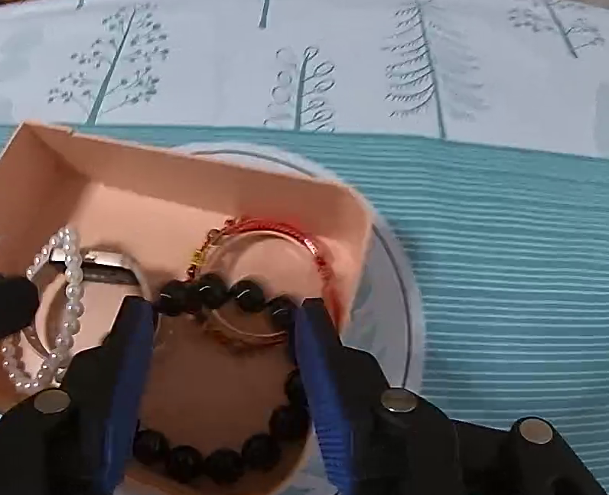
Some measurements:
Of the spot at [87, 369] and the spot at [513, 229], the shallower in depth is the spot at [87, 369].
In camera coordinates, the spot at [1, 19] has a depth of 33 centimetres.
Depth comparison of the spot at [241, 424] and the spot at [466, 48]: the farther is the spot at [466, 48].
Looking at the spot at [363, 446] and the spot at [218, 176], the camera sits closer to the spot at [363, 446].
